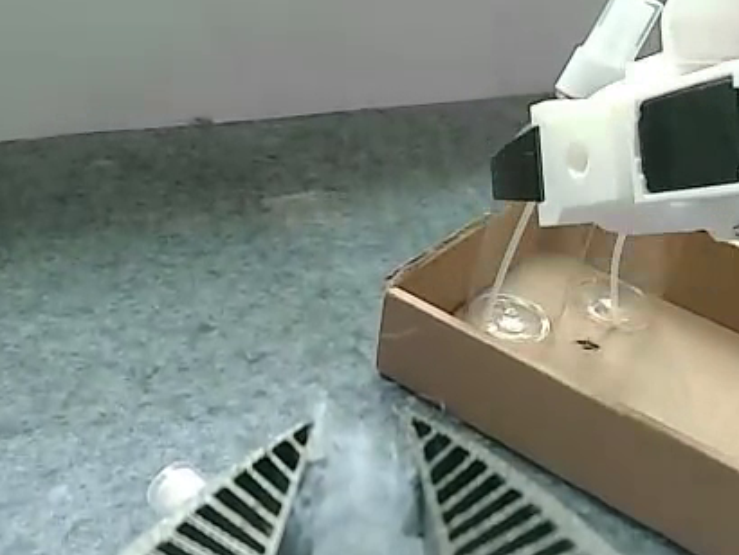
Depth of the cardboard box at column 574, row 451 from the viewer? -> About 28 cm.
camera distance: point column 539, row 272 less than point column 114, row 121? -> Yes.
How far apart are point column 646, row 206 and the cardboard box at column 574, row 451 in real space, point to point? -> About 10 cm.
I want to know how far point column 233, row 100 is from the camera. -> About 49 cm.
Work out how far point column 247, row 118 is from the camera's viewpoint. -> About 50 cm.
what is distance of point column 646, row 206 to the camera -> About 22 cm.
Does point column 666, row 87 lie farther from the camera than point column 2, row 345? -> No.
